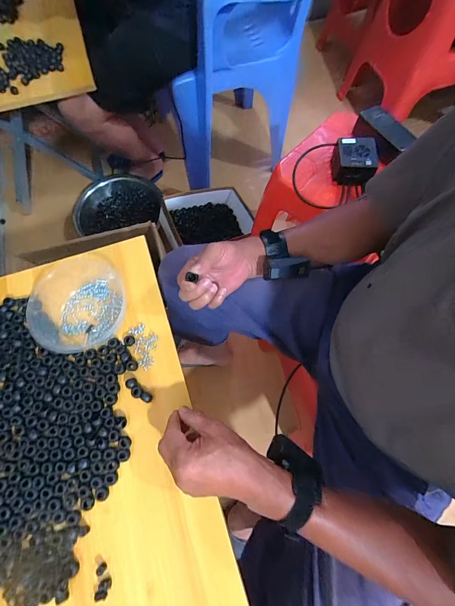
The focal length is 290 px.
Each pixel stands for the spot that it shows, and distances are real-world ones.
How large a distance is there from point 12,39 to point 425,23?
1190 millimetres

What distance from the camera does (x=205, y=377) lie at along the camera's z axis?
34.69 inches

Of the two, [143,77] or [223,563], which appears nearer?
[223,563]

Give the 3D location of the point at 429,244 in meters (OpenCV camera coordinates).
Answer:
(0.193, -0.056, 0.272)

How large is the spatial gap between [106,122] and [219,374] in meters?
0.78

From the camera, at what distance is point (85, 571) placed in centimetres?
34.6

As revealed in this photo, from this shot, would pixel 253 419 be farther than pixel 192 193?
No

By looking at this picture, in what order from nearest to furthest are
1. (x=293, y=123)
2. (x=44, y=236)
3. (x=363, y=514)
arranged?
(x=363, y=514)
(x=44, y=236)
(x=293, y=123)

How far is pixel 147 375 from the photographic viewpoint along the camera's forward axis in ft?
1.41

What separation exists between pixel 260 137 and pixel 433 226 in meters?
1.11

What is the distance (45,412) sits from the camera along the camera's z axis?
405 mm

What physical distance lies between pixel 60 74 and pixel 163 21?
10.30 inches

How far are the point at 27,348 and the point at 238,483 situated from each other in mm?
364

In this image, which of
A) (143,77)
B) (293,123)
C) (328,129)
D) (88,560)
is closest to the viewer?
(88,560)

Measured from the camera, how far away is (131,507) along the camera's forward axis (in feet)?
1.24

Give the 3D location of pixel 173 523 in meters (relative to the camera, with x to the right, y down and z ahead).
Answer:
(-0.071, 0.293, 0.378)

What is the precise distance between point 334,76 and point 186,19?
1107mm

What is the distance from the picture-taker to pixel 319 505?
1.011 feet

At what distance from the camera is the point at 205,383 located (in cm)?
87.4

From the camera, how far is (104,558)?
1.161 feet

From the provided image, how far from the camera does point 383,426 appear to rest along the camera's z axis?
1.036 feet

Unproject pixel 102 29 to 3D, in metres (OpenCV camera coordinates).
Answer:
(-0.277, -0.608, 0.632)
